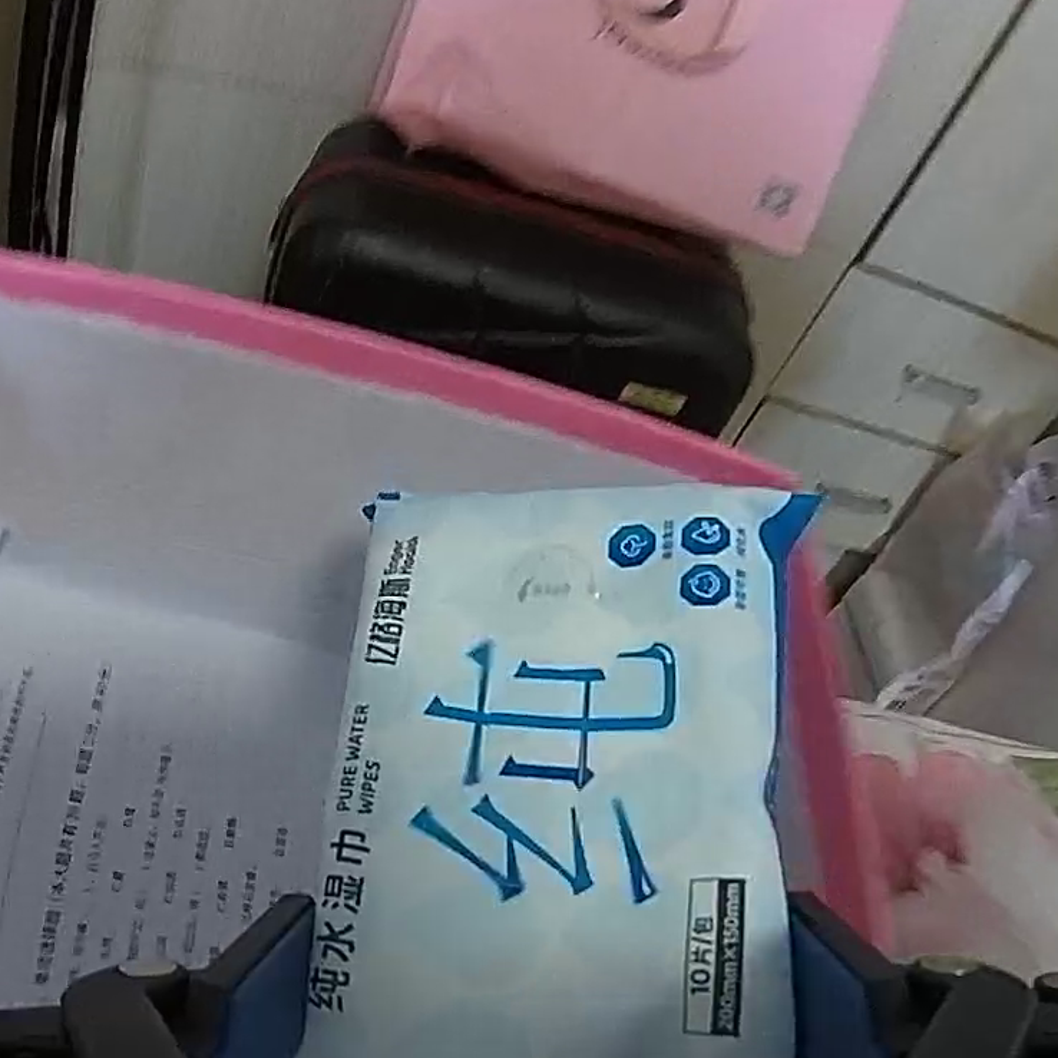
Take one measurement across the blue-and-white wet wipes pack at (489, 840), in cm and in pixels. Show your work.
Physical size ≈ 6.3 cm
Edges: (324, 834), (777, 851)
Apparent size = √((777 − 324)² + (851 − 834)²) = 453 px
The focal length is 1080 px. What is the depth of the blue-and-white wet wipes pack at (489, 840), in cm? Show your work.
Distance = focal length × physical size ÷ apparent size = 1080 × 6.3 ÷ 453 = 15.0 cm
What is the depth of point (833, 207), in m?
0.88
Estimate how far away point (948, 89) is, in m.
0.78
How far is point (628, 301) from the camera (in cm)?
72.1
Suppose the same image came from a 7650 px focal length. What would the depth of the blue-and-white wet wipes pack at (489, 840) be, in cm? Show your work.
Distance = focal length × physical size ÷ apparent size = 7650 × 6.3 ÷ 453 = 106.4 cm
